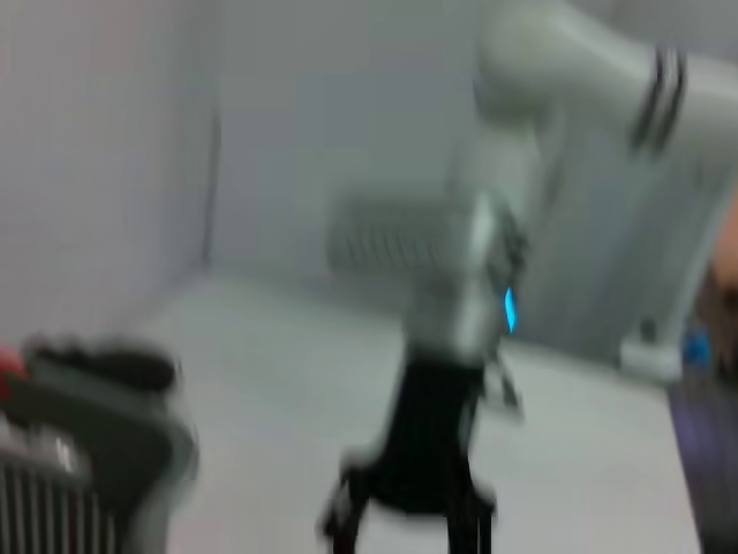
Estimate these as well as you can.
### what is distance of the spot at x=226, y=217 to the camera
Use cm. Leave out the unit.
88.7

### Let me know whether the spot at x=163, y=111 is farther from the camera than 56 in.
No.

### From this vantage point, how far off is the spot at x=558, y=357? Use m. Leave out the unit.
0.917

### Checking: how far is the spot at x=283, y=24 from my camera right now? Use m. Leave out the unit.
0.773

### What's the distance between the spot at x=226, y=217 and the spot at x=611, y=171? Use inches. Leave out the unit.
18.3

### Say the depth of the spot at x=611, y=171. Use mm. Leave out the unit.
815

